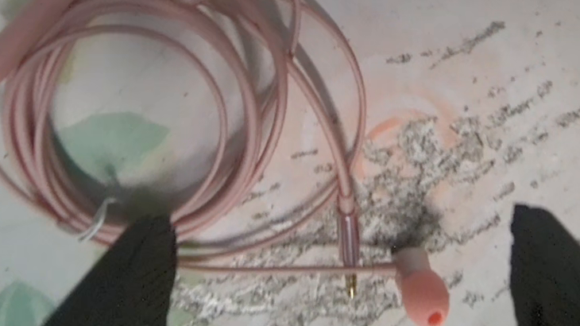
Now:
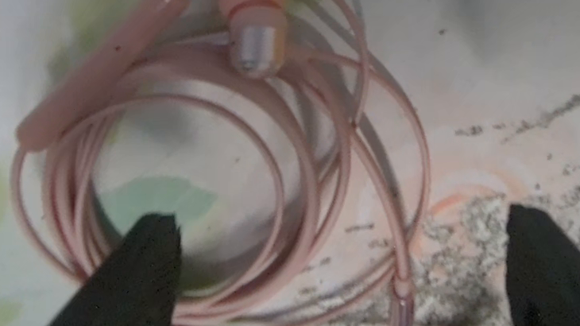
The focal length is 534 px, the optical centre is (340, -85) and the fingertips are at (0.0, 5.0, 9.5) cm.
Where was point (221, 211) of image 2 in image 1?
[174, 143]
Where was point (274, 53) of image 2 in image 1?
out of view
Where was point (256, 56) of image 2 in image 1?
out of view
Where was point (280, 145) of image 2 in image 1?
[225, 76]
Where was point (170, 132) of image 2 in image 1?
[121, 68]
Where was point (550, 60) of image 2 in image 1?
out of view
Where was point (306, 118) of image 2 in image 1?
[247, 51]
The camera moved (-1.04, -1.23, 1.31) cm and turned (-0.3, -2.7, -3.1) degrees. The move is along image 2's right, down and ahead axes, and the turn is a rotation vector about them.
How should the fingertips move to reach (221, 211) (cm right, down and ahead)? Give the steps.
Same point in image 1: (174, 143)
Lens distortion: small
With the camera's turn undone = (174, 143) rotated by (0.3, 2.7, 3.1) degrees = (190, 128)
Disparity in y = 128 - 211 = -83 px
Pixels from centre = 128 - (-85) = 213 px
Depth = (focal length * move down - pixels from centre * move ahead) / disparity = (534 * (-1.23) - 213 * 1.31) / (-83) = (-656.82 - 279.03) / (-83) = -935.85 / (-83) = 11.3 cm
Right of the camera ≈ -2.5 cm
Down from the camera ≈ 5.8 cm
From the fingertips = (right, down, depth) - fingertips = (-2.5, 5.8, 11.3) - (0.0, 5.0, 9.5) = (-2.5, 0.8, 1.8) cm
Would the fingertips close on that exact spot? maybe
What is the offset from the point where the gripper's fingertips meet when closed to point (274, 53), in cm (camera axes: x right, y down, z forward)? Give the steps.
Same point in image 1: out of view, so can't triangulate
Depth by eye ≈ 9.9 cm
Right of the camera = (x - centre x) * depth / focal length = (274 - 340) * 9.9 / 534 = -1.2 cm
Down from the camera = (y - centre y) * depth / focal length = (53 - (-85)) * 9.9 / 534 = 2.6 cm
From the fingertips = (right, down, depth) - fingertips = (-1.2, 2.6, 9.9) - (0.0, 5.0, 9.5) = (-1.2, -2.4, 0.4) cm
Would the fingertips close on that exact spot? no
